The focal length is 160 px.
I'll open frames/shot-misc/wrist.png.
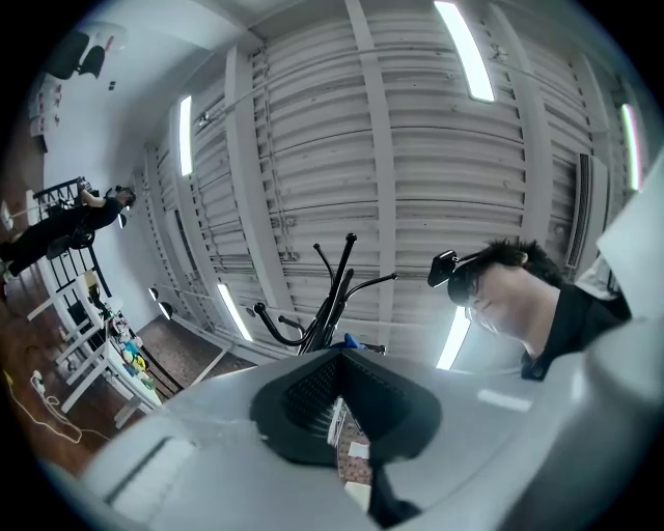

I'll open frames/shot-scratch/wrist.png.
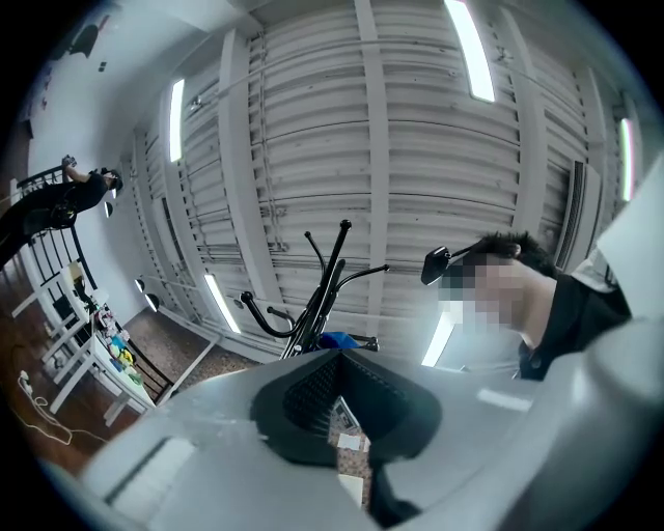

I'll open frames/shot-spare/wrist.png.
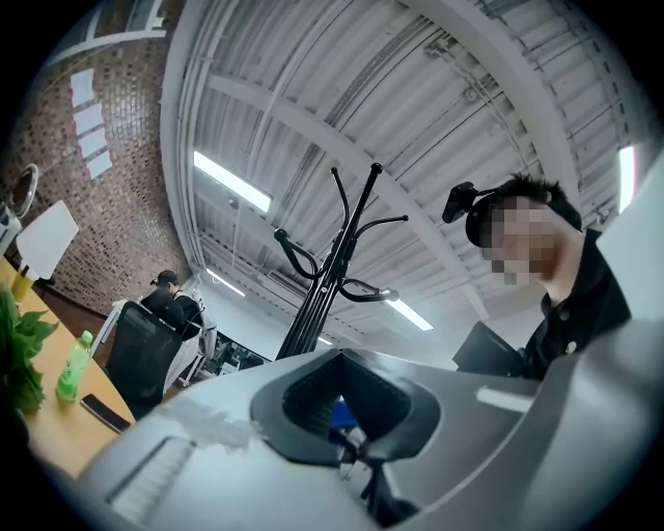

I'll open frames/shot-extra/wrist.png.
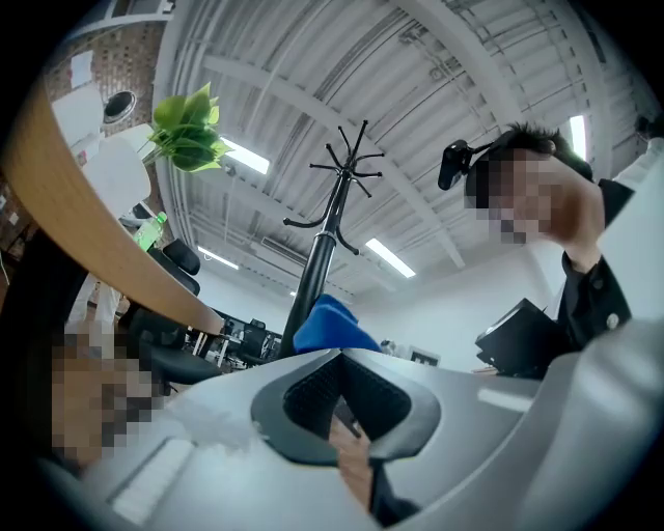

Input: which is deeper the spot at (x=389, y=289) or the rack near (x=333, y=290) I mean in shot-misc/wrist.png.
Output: The more distant is the spot at (x=389, y=289).
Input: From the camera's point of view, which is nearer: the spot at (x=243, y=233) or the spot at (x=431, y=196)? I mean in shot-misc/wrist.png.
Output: I'd say the spot at (x=431, y=196).
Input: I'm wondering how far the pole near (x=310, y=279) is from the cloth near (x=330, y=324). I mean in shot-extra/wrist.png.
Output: Close to 0.4 ft.
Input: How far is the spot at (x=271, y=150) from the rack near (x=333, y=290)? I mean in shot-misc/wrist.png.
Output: About 7.3 ft apart.
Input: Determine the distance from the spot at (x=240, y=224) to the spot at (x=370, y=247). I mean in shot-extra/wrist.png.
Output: Close to 9.8 ft.
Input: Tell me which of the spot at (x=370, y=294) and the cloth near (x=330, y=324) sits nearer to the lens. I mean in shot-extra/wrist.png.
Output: The cloth near (x=330, y=324) is the nearer one.
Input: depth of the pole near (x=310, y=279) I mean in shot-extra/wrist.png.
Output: Close to 0.9 ft.
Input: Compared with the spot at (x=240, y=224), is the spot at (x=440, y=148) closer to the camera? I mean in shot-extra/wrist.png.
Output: Yes.
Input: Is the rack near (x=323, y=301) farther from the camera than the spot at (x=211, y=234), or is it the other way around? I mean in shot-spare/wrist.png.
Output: The spot at (x=211, y=234) sits farther back.
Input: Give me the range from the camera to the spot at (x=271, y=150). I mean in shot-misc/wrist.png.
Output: Depth: 5.3 ft.
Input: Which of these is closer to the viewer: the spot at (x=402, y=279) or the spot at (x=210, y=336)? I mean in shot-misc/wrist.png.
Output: The spot at (x=402, y=279), by the look of it.
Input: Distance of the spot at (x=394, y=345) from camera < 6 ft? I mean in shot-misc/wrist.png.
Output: No.
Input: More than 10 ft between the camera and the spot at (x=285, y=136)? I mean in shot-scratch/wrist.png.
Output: No.
